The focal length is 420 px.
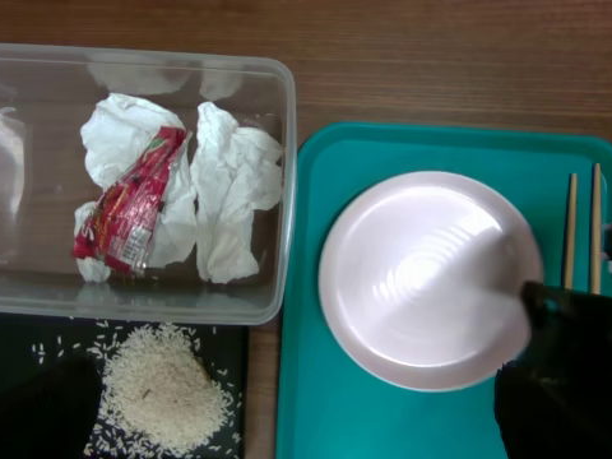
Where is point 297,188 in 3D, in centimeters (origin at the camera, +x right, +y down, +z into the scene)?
(-0.8, -3.7, 37.0)

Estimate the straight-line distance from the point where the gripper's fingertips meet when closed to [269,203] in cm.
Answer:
27.7

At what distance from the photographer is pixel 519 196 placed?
0.38m

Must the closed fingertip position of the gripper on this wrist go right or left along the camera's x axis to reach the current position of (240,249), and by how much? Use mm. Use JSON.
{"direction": "left", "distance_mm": 55}

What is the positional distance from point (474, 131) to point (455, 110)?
29 mm

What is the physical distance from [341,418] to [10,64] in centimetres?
40.0

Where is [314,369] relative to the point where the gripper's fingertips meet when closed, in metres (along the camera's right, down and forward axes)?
(0.010, 0.094, 0.284)

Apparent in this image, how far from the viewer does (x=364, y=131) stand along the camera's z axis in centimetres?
37.2

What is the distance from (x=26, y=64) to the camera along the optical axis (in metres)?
0.30

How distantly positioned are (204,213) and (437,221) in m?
0.21

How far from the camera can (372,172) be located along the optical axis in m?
0.38

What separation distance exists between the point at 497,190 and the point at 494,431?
22.2 centimetres

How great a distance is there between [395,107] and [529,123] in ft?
0.41

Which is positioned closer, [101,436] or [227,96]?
[227,96]

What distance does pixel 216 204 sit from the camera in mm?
359

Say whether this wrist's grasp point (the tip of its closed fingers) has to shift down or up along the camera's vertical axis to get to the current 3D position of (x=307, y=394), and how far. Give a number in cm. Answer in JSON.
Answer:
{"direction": "down", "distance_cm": 11.8}

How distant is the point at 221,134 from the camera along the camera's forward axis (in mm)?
353

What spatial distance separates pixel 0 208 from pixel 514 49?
50.2 cm

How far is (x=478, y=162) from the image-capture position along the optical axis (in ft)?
1.24

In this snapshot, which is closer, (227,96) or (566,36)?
(227,96)

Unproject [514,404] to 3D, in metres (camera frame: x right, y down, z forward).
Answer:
(0.044, 0.037, 0.088)

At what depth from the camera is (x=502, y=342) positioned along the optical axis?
14.68 inches

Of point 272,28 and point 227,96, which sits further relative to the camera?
point 272,28

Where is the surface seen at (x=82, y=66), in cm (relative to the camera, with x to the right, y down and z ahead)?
(-16.8, -12.2, 30.6)

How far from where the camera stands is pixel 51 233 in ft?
1.26
